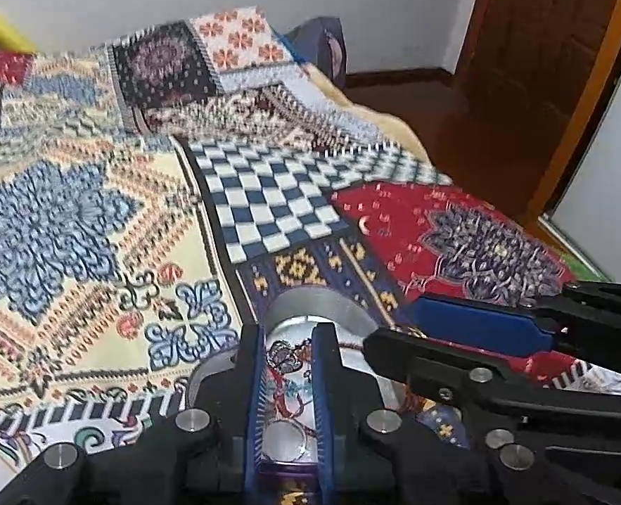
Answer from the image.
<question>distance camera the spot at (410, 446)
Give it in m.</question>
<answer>Its depth is about 0.073 m.</answer>
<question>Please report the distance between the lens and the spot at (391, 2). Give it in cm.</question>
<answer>It's 160.0 cm away.</answer>
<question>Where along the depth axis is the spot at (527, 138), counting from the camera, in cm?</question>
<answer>172.3 cm from the camera.</answer>
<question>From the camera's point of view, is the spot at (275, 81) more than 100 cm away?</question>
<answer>No</answer>
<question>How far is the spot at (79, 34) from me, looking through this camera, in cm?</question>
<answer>105.8 cm.</answer>
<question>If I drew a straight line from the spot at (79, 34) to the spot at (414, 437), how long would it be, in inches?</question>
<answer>55.1 in</answer>
